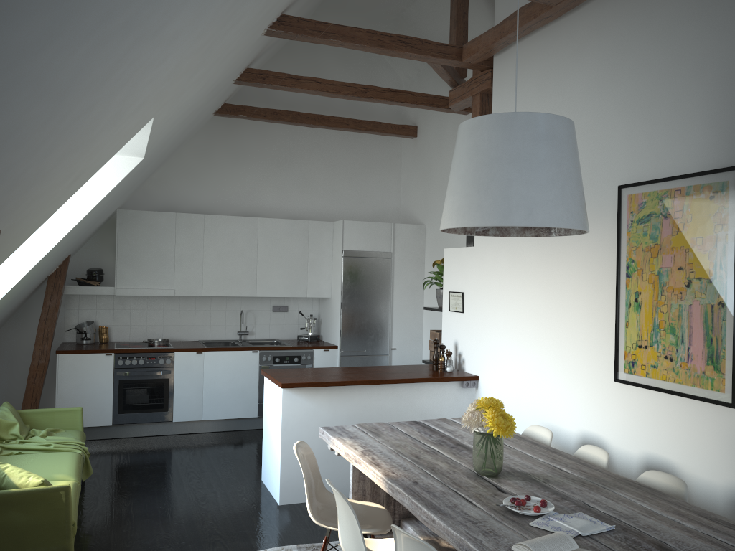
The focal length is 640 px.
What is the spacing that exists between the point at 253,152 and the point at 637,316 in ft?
17.2

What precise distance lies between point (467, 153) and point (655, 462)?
2084 mm

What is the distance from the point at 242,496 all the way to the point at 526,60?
3963 mm

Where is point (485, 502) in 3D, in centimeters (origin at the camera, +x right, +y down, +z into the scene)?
(49, 95, 267)

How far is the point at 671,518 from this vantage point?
8.41 ft

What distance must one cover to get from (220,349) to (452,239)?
280 centimetres

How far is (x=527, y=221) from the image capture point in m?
2.71

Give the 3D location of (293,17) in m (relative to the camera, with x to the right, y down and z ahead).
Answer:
(-0.54, -1.90, 4.68)

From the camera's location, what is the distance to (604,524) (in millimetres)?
2440

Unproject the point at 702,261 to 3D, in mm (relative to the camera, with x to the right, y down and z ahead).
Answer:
(1722, -72, 3273)

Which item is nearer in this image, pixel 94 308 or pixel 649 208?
pixel 649 208

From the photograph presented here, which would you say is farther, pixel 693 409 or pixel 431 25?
pixel 431 25

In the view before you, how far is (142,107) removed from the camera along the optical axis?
3015 millimetres

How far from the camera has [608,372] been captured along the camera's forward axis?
3.92 m

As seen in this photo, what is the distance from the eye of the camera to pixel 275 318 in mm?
7796

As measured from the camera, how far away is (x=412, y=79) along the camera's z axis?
817cm

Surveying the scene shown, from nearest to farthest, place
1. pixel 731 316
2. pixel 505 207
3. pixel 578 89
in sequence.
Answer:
pixel 505 207, pixel 731 316, pixel 578 89

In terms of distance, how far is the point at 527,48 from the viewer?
478 cm

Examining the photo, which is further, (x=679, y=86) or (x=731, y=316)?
(x=679, y=86)

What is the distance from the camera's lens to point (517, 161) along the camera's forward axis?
9.03ft

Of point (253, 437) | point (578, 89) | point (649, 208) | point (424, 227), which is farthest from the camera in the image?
point (424, 227)

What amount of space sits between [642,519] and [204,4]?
2.60 meters

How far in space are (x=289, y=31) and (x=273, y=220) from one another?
2.93m
